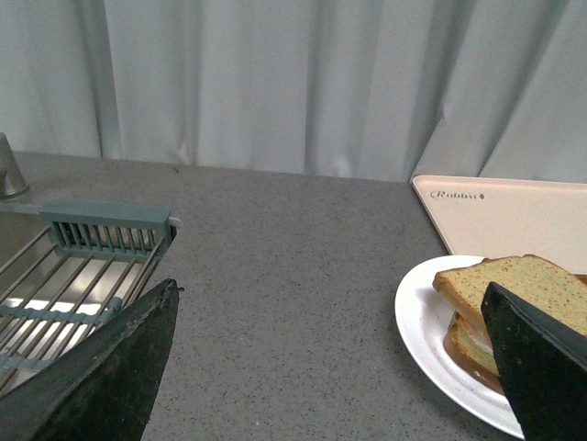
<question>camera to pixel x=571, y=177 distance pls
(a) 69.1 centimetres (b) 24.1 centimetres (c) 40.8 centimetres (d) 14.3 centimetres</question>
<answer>a</answer>
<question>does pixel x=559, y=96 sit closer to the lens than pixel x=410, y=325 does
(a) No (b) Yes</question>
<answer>a</answer>
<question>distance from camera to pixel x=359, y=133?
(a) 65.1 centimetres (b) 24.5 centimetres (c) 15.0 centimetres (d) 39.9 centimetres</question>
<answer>a</answer>
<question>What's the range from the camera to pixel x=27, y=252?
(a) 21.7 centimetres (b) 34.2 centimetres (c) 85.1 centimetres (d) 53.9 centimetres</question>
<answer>d</answer>
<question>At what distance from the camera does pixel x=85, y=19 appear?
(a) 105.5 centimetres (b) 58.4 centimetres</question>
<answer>b</answer>
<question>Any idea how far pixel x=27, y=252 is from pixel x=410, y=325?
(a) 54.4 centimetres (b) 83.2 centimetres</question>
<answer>a</answer>
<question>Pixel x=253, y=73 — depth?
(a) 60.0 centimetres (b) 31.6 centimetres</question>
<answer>a</answer>
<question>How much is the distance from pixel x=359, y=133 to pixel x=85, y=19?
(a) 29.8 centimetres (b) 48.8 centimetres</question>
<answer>b</answer>
